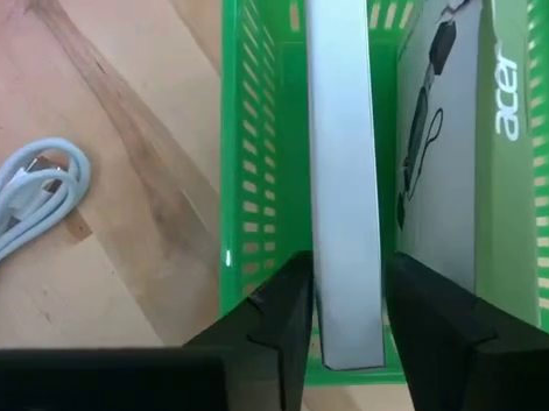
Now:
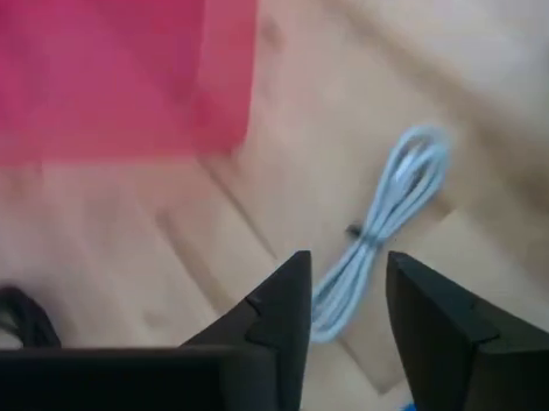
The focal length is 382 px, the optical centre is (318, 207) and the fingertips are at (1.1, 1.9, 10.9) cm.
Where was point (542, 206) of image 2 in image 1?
[181, 242]
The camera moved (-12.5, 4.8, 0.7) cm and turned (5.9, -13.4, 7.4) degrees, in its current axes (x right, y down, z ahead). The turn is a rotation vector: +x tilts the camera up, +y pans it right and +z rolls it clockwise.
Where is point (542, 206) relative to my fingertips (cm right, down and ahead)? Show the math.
Same point in image 1: (181, 242)
Lens distortion: small
With the camera's turn undone = (181, 242) rotated by (-5.9, 13.4, -7.4) degrees = (282, 291)
Parallax in x = 282 - 542 = -260 px
Pixels from centre = 282 - 318 = -36 px
Depth = (focal length * move right - pixels from centre * move ahead) / parallax = (382 * (-12.5) - (-36) * 0.7) / (-260) = (-4775 - (-25.2)) / (-260) = -4749.8 / (-260) = 18.3 cm
Right of the camera = (x - centre x) * depth / focal length = (542 - 318) * 18.3 / 382 = 10.7 cm
Down from the camera = (y - centre y) * depth / focal length = (206 - 207) * 18.3 / 382 = 0.0 cm
From the fingertips = (right, down, depth) - fingertips = (10.7, 0.0, 18.3) - (1.1, 1.9, 10.9) = (9.6, -1.9, 7.4) cm
Is that point where the fingertips would close? no
